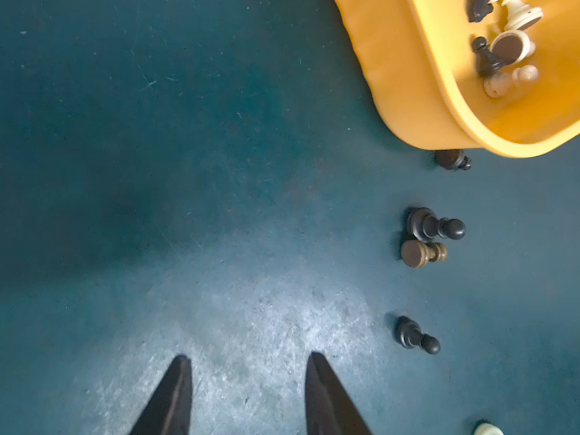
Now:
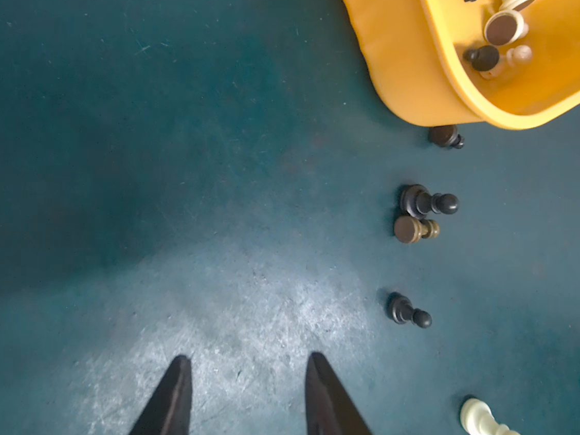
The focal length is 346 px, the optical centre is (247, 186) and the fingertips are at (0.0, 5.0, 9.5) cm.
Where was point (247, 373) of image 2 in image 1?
[254, 400]
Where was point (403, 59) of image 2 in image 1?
[404, 86]
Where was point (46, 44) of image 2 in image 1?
[56, 83]
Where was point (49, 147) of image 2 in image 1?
[61, 182]
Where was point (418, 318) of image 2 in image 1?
[426, 344]
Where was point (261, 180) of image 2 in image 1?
[266, 207]
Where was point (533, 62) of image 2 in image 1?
[540, 83]
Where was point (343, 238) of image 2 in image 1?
[349, 263]
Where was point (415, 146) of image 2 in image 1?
[421, 167]
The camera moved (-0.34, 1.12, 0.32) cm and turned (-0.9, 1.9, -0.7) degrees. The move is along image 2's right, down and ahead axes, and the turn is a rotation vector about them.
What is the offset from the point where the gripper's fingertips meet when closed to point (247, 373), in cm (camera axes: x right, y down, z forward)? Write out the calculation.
In image 1: (254, 400)
Lens distortion: small, but non-square pixels can throw off triangulation
Depth by eye ≈ 18.1 cm
Right of the camera ≈ 0.0 cm
Down from the camera ≈ 9.2 cm
From the fingertips = (right, down, depth) - fingertips = (0.0, 9.2, 18.1) - (0.0, 5.0, 9.5) = (0.0, 4.2, 8.6) cm
Would the fingertips close on that exact spot? no
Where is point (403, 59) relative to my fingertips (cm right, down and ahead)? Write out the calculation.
In image 1: (404, 86)
Lens distortion: small
Without the rotation = (404, 86) rotated by (0.9, -1.9, 0.7) degrees = (392, 83)
Shift in y = 83 - 59 = 24 px
Pixels from centre = 83 - 186 = -103 px
Depth = (focal length · move down - pixels from centre · move ahead) / shift = (346 · 1.12 - (-103) · 0.32) / 24 = (387.52 - (-32.96)) / 24 = 420.48 / 24 = 17.5 cm
Right of the camera ≈ 7.9 cm
Down from the camera ≈ -6.0 cm
From the fingertips = (right, down, depth) - fingertips = (7.9, -6.0, 17.5) - (0.0, 5.0, 9.5) = (7.9, -11.0, 8.0) cm
Would the fingertips close on that exact spot? no
